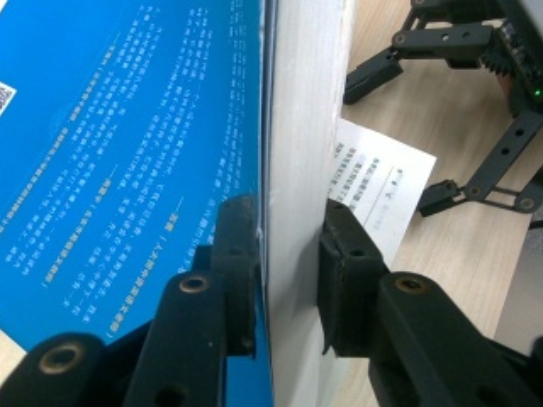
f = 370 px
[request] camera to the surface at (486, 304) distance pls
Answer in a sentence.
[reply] The image puts the surface at (486, 304) at a depth of 238 millimeters.
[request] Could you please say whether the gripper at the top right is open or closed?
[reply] It is open
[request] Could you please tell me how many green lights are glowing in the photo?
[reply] One green light
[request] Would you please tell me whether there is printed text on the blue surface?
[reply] Yes, there is printed text on the blue surface.
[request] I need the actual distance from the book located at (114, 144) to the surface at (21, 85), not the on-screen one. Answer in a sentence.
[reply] The surface at (21, 85) lies at a distance from the book located at (114, 144) of about 74 millimeters.
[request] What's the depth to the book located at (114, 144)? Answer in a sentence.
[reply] Seen from the camera, the book located at (114, 144) lies at a depth of 224 millimeters.
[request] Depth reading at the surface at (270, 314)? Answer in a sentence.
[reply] In this image, the depth of the surface at (270, 314) is roughly 93 millimeters.
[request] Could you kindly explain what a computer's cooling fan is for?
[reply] It moves air through the computer to keep its parts from overheating.
